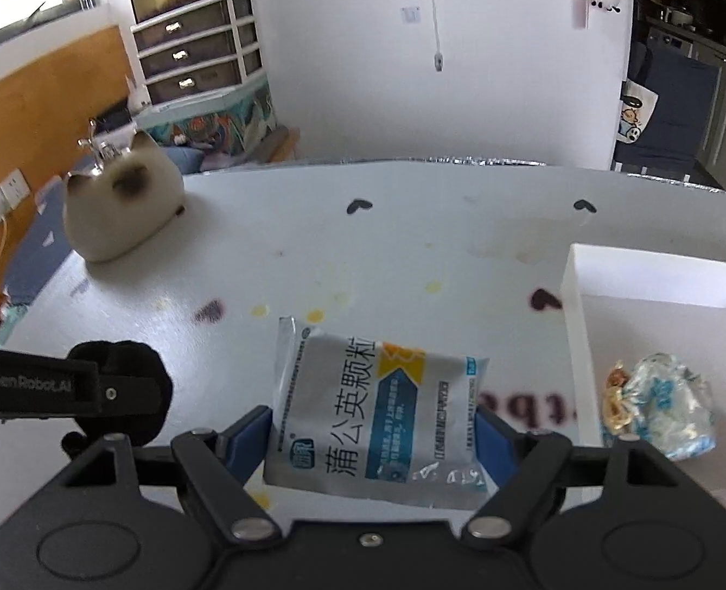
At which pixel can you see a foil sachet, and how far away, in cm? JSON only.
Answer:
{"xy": [374, 414], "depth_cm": 12.6}

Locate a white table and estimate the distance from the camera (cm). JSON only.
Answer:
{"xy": [366, 262], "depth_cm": 36.6}

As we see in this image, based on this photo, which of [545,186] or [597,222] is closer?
[597,222]

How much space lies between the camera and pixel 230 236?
42.8 centimetres

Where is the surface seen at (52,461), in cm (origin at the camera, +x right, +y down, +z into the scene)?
(-26.2, 13.4, 24.2)

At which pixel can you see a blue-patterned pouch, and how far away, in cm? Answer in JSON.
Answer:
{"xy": [659, 403], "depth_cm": 18.3}

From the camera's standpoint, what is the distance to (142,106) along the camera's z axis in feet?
3.47

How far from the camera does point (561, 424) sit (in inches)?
9.01

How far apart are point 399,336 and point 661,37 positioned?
10.336 feet

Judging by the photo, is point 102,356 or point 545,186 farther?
point 545,186

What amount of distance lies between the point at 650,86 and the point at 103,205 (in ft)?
4.85

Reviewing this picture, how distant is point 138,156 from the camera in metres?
0.42

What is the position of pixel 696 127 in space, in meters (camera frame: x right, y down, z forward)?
(1.186, -0.624, 0.981)

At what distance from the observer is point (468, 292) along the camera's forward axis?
0.33m

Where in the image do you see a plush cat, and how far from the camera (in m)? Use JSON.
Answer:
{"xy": [122, 202], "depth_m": 0.406}

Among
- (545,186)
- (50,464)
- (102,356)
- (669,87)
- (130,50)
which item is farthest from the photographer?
(130,50)

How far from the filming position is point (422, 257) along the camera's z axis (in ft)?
1.19

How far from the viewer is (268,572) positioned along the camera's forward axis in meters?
0.04

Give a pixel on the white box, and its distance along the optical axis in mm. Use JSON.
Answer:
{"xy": [637, 284], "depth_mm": 280}

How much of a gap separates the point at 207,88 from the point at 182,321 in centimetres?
92.4

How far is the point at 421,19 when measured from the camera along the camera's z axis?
0.97m

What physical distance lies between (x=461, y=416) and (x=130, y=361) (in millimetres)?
157
